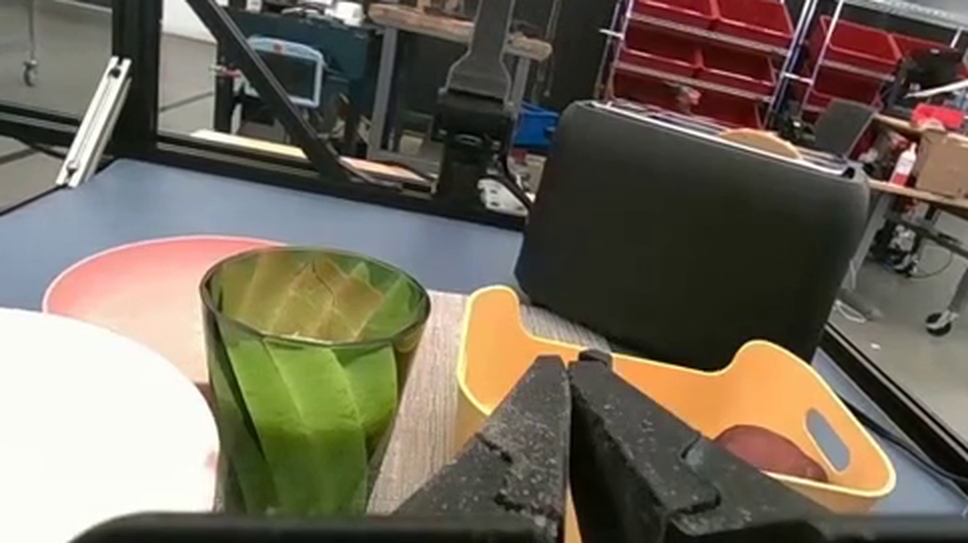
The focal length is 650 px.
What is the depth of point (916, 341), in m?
2.917
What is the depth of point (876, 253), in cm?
377.8
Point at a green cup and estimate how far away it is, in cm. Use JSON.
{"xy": [315, 311], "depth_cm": 29.9}
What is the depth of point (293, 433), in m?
0.235
